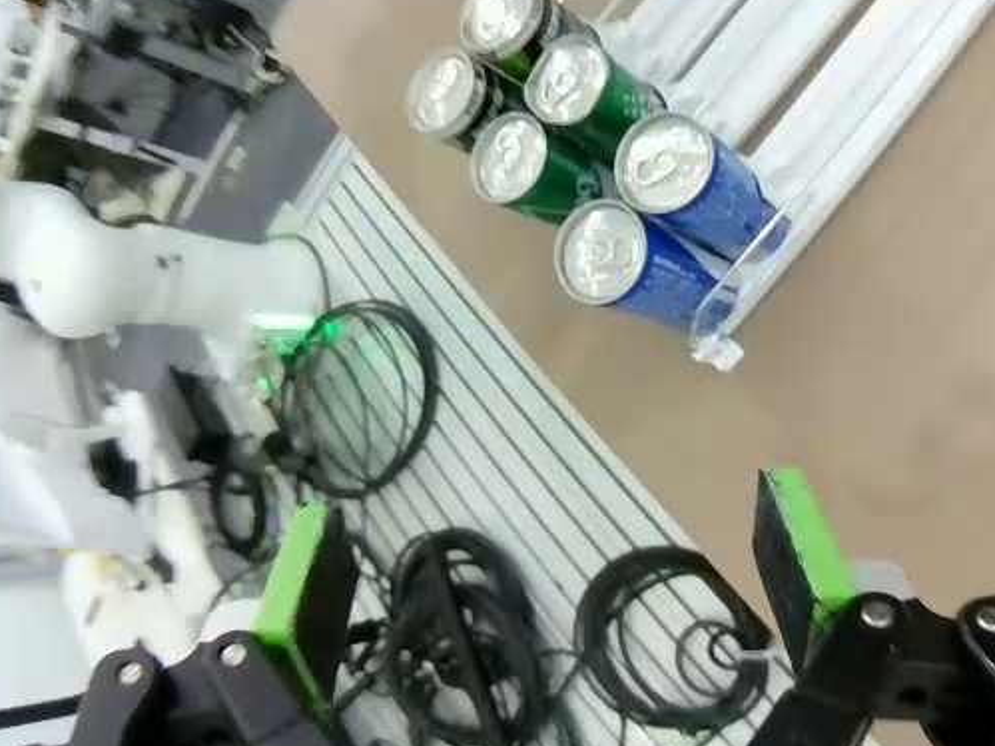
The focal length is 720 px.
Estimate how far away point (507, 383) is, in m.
0.72
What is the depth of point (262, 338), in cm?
84.0
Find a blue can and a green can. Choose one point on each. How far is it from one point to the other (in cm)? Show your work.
Blue can: at (613, 258), depth: about 34.7 cm
Green can: at (529, 172), depth: about 38.0 cm
Difference across the image: about 6.5 cm
Depth difference = 38.0 - 34.7 = 3.3 cm
Distance = sqrt(difference across the image^2 + depth difference^2) = sqrt(6.5^2 + 3.3^2) = 7.3 cm
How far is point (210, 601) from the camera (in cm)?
84.0
